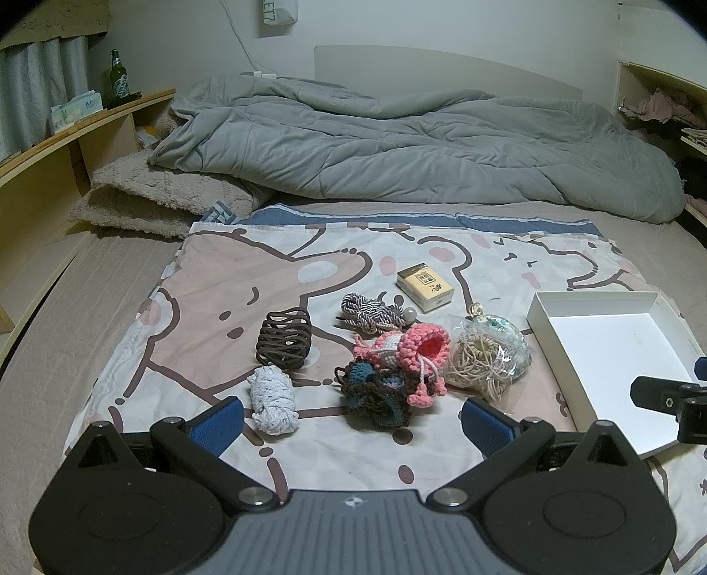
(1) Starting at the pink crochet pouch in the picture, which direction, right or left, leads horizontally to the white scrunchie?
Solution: Left.
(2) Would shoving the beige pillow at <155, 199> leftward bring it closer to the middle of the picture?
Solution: No.
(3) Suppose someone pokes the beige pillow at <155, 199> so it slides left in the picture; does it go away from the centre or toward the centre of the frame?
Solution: Away from the centre.
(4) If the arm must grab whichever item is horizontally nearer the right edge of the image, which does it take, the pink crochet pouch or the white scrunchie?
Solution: The pink crochet pouch.
